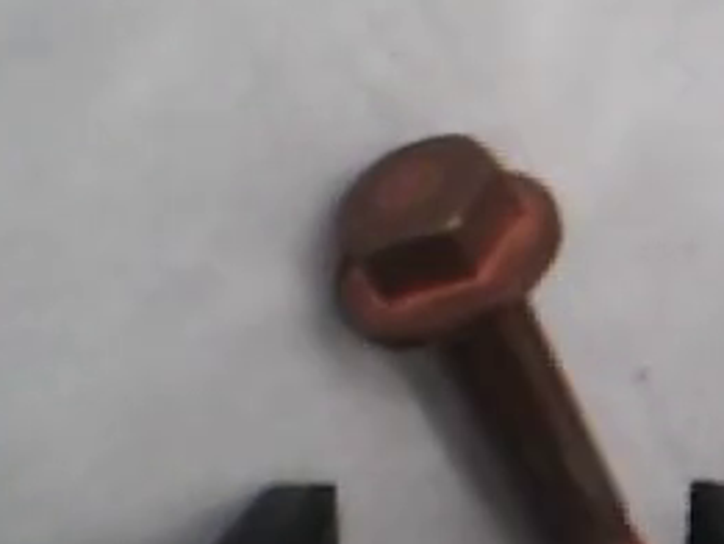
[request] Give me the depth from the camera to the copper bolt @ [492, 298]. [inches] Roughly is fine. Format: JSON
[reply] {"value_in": 4}
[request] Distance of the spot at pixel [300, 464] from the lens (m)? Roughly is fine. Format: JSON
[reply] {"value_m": 0.12}
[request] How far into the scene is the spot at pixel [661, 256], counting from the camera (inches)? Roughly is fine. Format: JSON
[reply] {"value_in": 5}
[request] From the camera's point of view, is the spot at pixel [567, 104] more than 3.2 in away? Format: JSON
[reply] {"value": true}
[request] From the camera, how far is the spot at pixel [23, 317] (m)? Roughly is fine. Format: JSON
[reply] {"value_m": 0.10}
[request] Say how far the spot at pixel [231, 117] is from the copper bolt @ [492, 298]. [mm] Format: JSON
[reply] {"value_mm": 24}
